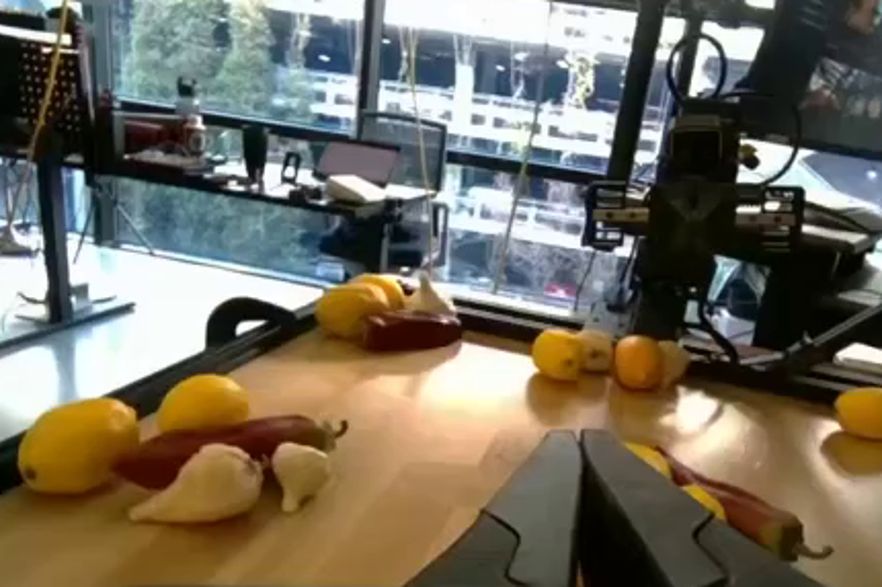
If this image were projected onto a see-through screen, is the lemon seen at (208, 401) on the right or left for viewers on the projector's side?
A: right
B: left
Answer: B: left
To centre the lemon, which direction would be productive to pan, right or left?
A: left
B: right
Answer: A: left
